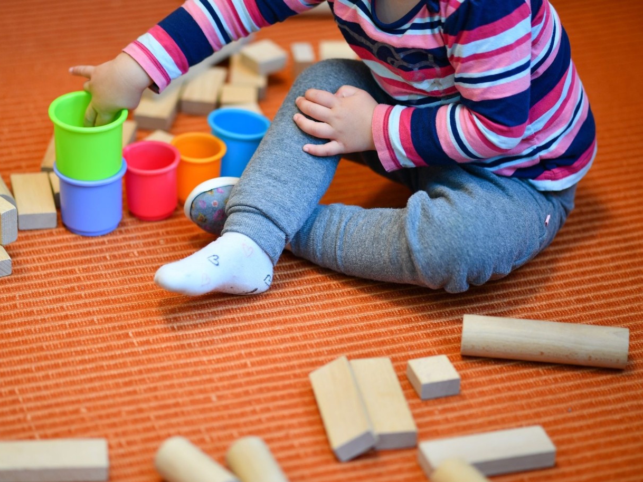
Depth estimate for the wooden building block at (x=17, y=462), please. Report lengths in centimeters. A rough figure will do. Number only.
102
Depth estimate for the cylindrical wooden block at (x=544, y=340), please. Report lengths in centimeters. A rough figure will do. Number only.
115
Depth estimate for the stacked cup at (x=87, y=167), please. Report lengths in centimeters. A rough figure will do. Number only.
123
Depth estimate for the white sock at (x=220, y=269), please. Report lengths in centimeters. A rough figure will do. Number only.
117
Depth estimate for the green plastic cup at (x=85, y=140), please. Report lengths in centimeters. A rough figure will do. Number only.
121
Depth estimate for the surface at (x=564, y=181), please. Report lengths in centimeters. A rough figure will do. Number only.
126
